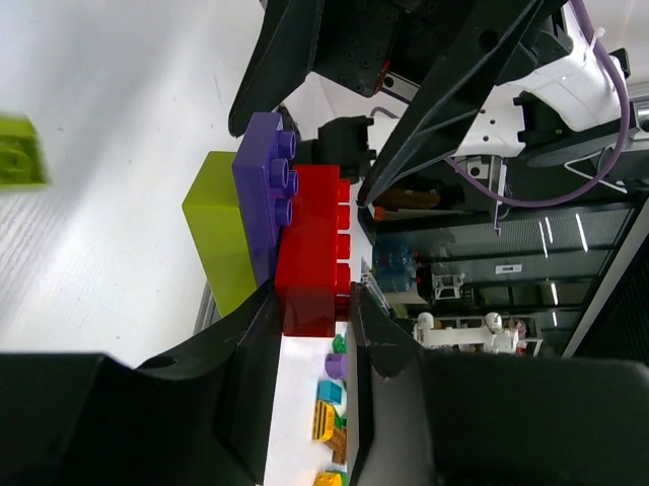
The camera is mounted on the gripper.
Input: Give me the depth of the spot at pixel (157, 298). I need it in centimeters.
Output: approximately 35.6 cm
Input: Give me the depth of the spot at pixel (320, 131). I need it in centimeters.
Output: approximately 56.1 cm
Input: Give me the depth of the spot at pixel (411, 77). I need it in centimeters.
Output: approximately 22.0 cm
Input: Give me the depth of the spot at pixel (117, 152). I need it in centimeters.
Output: approximately 32.9 cm
Input: Give me the depth of the spot at pixel (155, 215). I need it in centimeters.
Output: approximately 36.4 cm
Input: Give me the depth of the spot at pixel (367, 337). I need it in centimeters.
Output: approximately 9.1 cm
Input: If I'm looking through this camera, how far away is the spot at pixel (250, 347), in centimeters?
Output: approximately 9.1 cm
Input: What's the as-the-crow-flies distance from the spot at pixel (117, 152) to the spot at pixel (411, 77), in centimeters?
Output: approximately 24.6 cm
